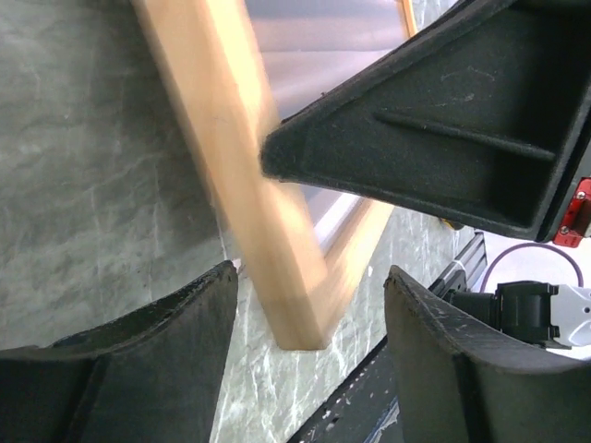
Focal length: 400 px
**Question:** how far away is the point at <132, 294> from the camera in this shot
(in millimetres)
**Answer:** 192

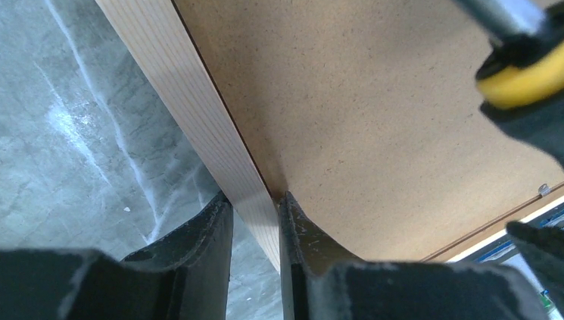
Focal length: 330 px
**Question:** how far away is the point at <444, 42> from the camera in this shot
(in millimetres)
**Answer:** 128

